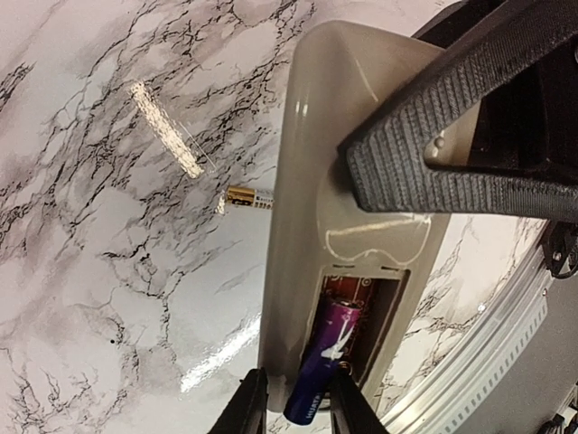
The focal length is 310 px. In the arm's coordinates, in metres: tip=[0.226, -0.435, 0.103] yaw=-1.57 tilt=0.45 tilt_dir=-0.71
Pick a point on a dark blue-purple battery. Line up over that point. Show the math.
Dark blue-purple battery: pixel (340, 316)
Spot straight below the gripper: (297, 382)
Gap right in the image ≈ 0.008 m
Gap up in the image ≈ 0.029 m
Image right, in the arm's axes = (cos(yaw), sin(yaw)) = (cos(-1.57), sin(-1.57)) = (0.001, -1.000)
Image up, in the arm's axes = (-sin(yaw), cos(yaw)) = (1.000, 0.001)
Move = gap right × image right + gap up × image up = 0.008 × (0.001, -1.000) + 0.029 × (1.000, 0.001) = (0.029, -0.008) m
New position = tip + move = (0.226, -0.435) + (0.029, -0.008) = (0.255, -0.443) m
Length of the move = √(0.029² + (-0.008)²) = 0.030 m
Lined up to begin with (within 0.02 m)? 0.030 ≥ 0.02, so no
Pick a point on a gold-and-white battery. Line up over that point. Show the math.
Gold-and-white battery: pixel (244, 196)
Spot straight below the gripper: (297, 382)
Gap right in the image ≈ -0.003 m
Gap up in the image ≈ 0.062 m
Image right, in the arm's axes = (cos(yaw), sin(yaw)) = (cos(-1.57), sin(-1.57)) = (0.001, -1.000)
Image up, in the arm's axes = (-sin(yaw), cos(yaw)) = (1.000, 0.001)
Move = gap right × image right + gap up × image up = -0.003 × (0.001, -1.000) + 0.062 × (1.000, 0.001) = (0.062, 0.003) m
New position = tip + move = (0.226, -0.435) + (0.062, 0.003) = (0.288, -0.432) m
Length of the move = √(0.062² + 0.003²) = 0.062 m
Lined up to begin with (within 0.02 m)? 0.062 ≥ 0.02, so no
